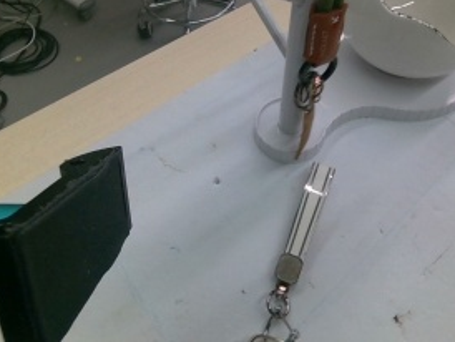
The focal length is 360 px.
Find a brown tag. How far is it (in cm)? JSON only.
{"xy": [326, 22], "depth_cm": 18.6}
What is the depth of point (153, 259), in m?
0.243
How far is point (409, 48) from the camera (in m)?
0.272
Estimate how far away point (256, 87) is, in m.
0.334
